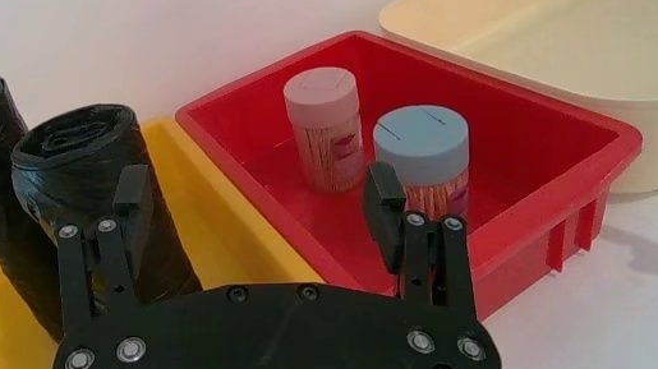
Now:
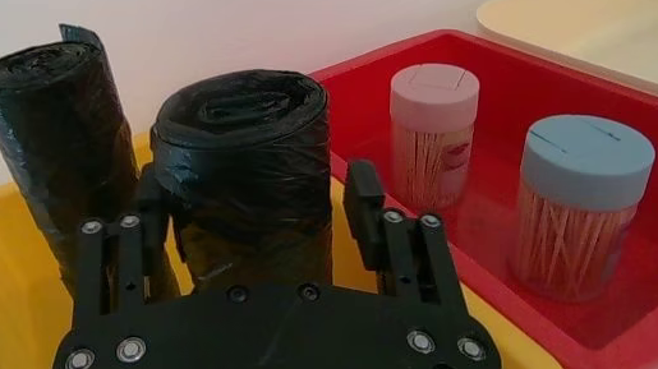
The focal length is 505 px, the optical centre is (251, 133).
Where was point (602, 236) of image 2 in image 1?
[440, 206]
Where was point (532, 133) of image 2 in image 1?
[379, 125]
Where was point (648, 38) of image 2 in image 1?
[559, 18]
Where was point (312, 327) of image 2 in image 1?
on the gripper
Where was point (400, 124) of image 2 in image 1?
[297, 124]
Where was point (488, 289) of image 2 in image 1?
[323, 257]
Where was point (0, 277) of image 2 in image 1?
out of view
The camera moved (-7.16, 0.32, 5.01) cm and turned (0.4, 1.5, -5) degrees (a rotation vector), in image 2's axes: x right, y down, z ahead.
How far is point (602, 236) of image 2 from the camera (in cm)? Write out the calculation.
Same point in image 1: (440, 206)
Lens distortion: small
Without the rotation = (440, 206) rotated by (-0.4, -1.5, 5) degrees = (418, 224)
Shift in x = 418 - 602 = -184 px
Pixels from centre = 418 - 251 = 167 px
Depth = (focal length · move right - pixels from centre · move ahead) / shift = (505 · (-7.16) - 167 · 5.01) / (-184) = (-3615.8 - 836.67) / (-184) = -4452.47 / (-184) = 24.2 cm
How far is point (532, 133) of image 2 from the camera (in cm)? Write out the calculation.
Same point in image 1: (379, 125)
Lens distortion: small
Without the rotation = (379, 125) rotated by (-0.4, -1.5, 5) degrees = (365, 139)
Shift in x = 365 - 532 = -167 px
Pixels from centre = 365 - 251 = 114 px
Depth = (focal length · move right - pixels from centre · move ahead) / shift = (505 · (-7.16) - 114 · 5.01) / (-167) = (-3615.8 - 571.14) / (-167) = -4186.94 / (-167) = 25.1 cm
